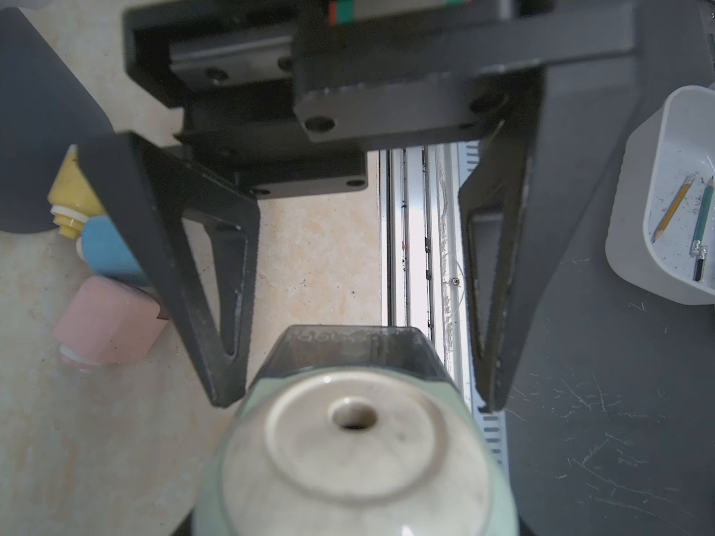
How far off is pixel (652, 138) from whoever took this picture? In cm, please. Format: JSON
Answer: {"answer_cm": 39.9}
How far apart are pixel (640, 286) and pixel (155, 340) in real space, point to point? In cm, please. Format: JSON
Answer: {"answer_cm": 58.9}
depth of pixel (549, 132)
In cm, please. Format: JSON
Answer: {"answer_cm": 6.4}
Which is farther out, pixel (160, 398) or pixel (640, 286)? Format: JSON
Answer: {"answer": "pixel (640, 286)"}
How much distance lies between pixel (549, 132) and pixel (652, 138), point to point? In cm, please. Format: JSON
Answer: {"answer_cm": 48.2}
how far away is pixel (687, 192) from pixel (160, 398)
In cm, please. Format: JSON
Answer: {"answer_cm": 72.0}
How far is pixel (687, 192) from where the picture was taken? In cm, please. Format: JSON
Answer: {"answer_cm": 44.3}
